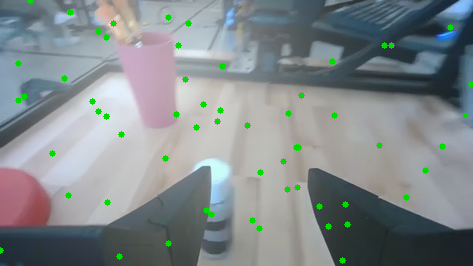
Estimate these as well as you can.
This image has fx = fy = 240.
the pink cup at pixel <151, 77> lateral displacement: Left by 5 in
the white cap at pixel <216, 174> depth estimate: 7 in
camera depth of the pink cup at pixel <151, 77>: 13 in
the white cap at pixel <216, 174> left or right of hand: Left
